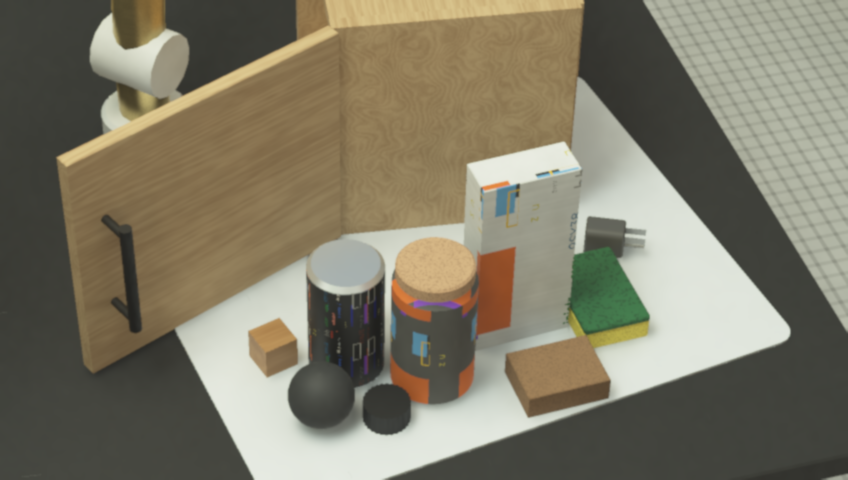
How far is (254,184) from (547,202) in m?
0.259

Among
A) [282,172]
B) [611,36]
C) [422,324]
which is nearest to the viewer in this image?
[422,324]

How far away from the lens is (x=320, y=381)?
170.4cm

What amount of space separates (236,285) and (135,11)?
0.896ft

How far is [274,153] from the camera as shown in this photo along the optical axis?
5.841 ft

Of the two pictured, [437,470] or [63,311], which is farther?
[63,311]

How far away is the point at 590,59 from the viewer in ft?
6.966

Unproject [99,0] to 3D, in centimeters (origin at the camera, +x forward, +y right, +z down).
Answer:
(218.1, -34.3, -25.3)

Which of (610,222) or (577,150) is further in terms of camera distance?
(577,150)

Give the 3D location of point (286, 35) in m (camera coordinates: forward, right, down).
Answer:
(2.143, -0.143, -0.212)

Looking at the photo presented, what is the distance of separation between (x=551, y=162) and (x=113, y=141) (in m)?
0.360

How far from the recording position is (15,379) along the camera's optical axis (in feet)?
5.833

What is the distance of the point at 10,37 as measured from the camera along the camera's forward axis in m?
2.131

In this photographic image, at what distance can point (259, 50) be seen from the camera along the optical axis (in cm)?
212.3

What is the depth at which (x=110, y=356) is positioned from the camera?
1781mm

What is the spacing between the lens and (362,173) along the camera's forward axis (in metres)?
1.870

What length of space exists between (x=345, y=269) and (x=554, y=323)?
220mm

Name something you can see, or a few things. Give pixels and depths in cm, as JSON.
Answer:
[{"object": "box", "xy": [522, 241], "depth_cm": 173.8}]
